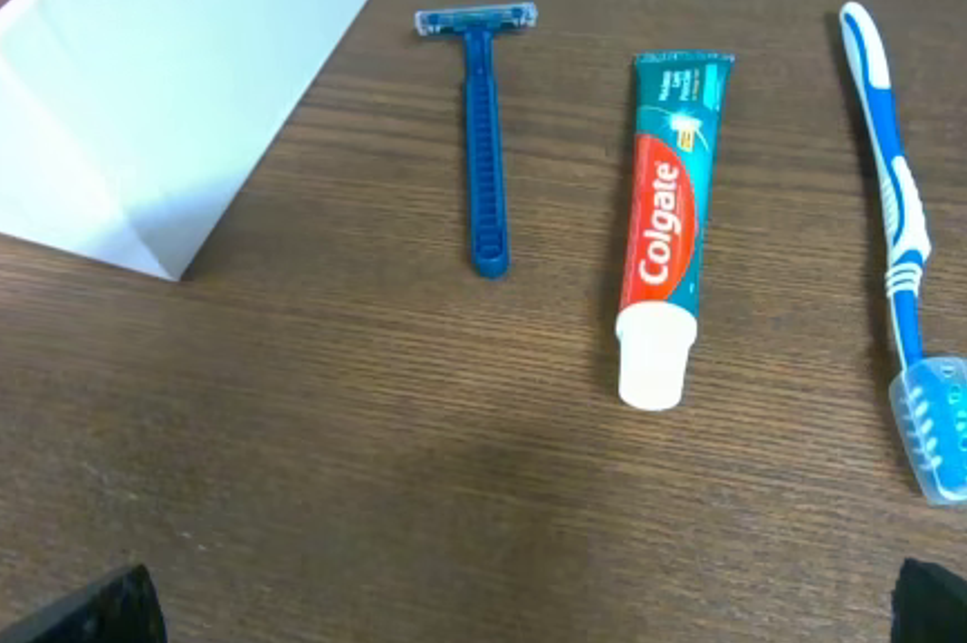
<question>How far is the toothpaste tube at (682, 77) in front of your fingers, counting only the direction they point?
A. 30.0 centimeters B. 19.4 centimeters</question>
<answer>B. 19.4 centimeters</answer>
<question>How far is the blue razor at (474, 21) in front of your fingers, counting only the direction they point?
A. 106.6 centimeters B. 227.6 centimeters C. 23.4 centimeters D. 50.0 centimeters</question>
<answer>C. 23.4 centimeters</answer>
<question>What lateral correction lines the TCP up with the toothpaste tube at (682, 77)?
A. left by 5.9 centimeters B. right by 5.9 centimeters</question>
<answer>B. right by 5.9 centimeters</answer>
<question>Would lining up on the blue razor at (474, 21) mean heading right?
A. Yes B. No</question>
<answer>B. No</answer>
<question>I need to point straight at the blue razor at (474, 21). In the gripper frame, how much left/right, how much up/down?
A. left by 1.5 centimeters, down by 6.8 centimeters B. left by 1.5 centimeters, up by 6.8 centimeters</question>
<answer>B. left by 1.5 centimeters, up by 6.8 centimeters</answer>
